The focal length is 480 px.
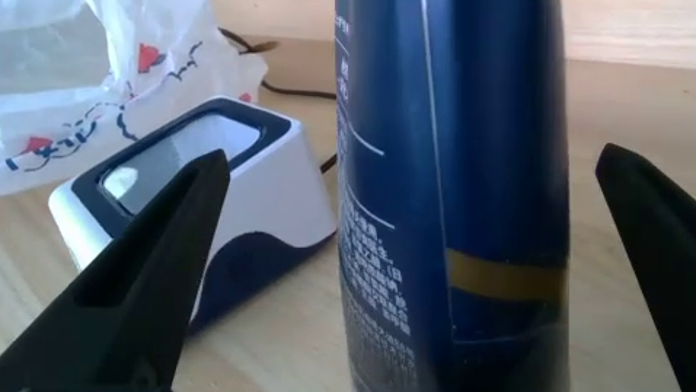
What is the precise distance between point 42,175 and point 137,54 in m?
0.098

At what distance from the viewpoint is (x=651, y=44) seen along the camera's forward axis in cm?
34.0

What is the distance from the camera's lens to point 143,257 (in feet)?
0.297

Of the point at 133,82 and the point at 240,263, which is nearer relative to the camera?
the point at 240,263

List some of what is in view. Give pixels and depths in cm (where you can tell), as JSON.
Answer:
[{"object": "white square scanner box", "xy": [267, 184], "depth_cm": 20.7}, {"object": "upright dark blue tube", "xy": [449, 142]}, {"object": "crumpled white plastic shopping bag", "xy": [76, 9]}]

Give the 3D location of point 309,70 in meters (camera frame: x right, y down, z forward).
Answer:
(-0.040, -0.132, 0.498)

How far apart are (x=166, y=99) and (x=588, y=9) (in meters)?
0.327

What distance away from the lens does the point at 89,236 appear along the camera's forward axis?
0.646ft

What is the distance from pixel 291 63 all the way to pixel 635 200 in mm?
474

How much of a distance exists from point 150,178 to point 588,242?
0.201m

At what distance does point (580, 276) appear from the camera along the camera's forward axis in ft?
0.644

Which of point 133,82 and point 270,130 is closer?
point 270,130

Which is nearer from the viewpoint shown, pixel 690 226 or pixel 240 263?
pixel 690 226

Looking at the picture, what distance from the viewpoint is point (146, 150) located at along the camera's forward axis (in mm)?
234

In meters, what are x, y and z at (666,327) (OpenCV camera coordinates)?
(0.064, 0.026, 0.091)

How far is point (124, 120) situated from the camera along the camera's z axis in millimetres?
313

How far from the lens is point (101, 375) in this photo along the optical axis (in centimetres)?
6.9

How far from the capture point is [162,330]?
8.8 centimetres
